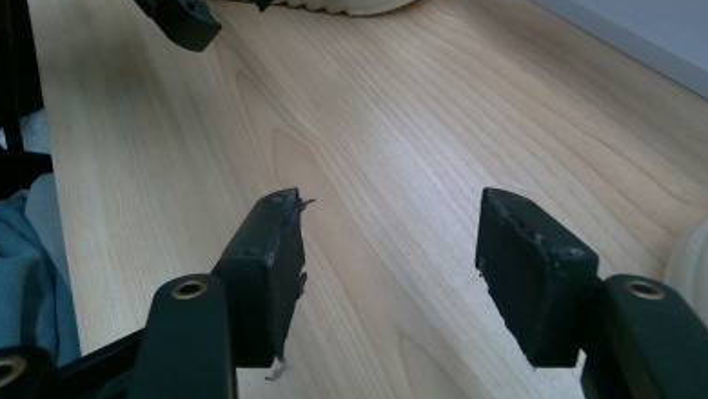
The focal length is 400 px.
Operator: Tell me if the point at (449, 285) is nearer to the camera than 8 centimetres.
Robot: nope
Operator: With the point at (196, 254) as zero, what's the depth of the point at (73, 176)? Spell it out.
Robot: four centimetres
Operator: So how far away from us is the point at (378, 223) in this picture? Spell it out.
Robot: eighteen centimetres
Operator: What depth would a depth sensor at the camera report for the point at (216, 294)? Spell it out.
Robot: seven centimetres
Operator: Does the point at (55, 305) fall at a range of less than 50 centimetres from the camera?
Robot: yep
